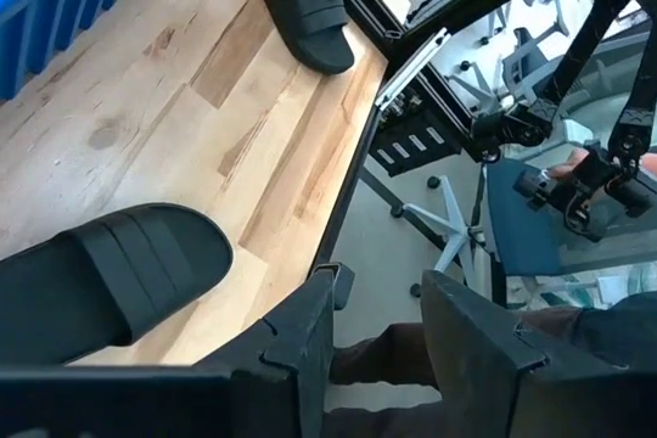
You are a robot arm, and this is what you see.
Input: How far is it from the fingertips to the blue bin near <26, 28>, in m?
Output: Estimated at 0.257 m.
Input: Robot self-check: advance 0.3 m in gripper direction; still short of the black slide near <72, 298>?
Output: no
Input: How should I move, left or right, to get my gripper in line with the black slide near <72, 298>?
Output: Left, as far as I can tell.
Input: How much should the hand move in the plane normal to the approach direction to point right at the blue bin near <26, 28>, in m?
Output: Shift 0.193 m left and 0.083 m up.
